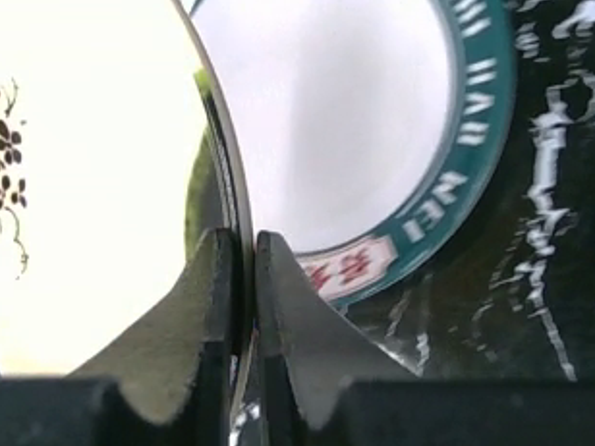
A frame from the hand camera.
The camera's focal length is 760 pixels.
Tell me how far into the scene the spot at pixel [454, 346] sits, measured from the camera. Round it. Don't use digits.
Thirteen inches

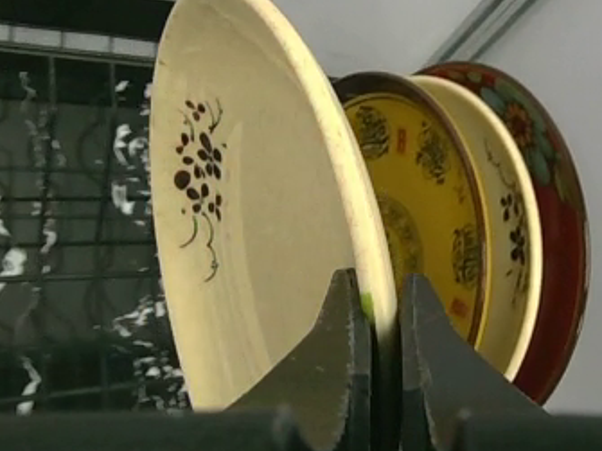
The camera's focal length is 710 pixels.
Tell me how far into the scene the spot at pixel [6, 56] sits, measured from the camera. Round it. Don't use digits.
Twenty-two inches

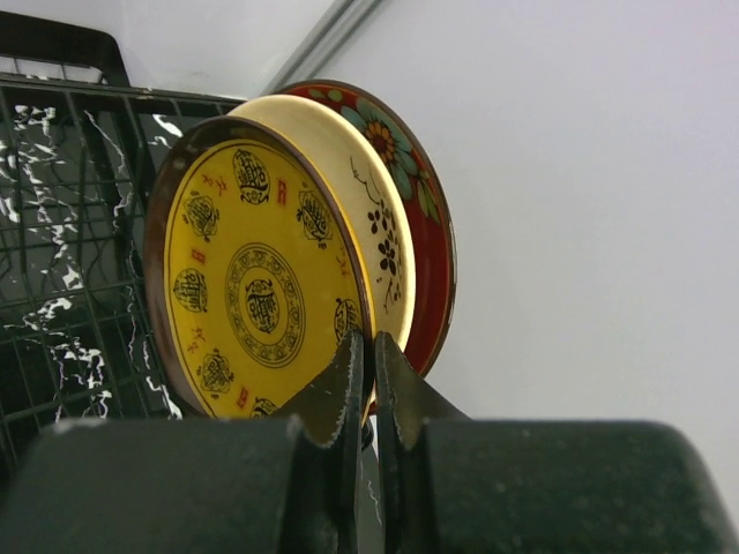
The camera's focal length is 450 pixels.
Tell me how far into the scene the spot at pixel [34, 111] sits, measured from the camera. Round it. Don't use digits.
Sixteen inches

